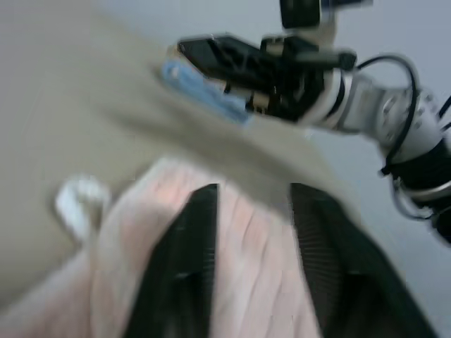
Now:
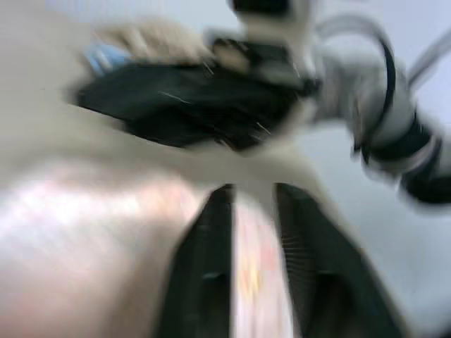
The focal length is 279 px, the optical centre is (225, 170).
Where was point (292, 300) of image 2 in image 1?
on the gripper
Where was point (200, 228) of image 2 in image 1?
on the gripper
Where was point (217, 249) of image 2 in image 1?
on the gripper
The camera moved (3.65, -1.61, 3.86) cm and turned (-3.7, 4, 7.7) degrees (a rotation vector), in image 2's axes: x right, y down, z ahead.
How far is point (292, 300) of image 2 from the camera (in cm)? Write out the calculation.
Match in image 1: it moves with the camera, so can't triangulate
Depth by eye: about 7.5 cm
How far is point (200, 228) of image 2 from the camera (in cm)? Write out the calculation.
Match in image 1: it moves with the camera, so can't triangulate
Depth by eye: about 7.3 cm
